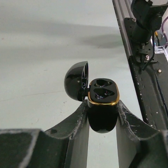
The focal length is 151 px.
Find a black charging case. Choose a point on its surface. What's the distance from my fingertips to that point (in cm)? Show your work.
Where the fingertips would meet: at (104, 103), depth ≈ 14.9 cm
Black charging case: at (103, 105), depth ≈ 9.9 cm
Ahead = object depth - fingertip depth = 9.9 - 14.9 = -5.0 cm
Right of the fingertips ≈ 0.0 cm
Down from the fingertips ≈ -0.5 cm
Straight-line distance = √(ahead² + right² + down²) = √((-5.0)² + 0.0² + (-0.5)²) = 5.0 cm
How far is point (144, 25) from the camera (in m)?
0.396
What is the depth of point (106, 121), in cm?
10.5
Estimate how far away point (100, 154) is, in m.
0.315
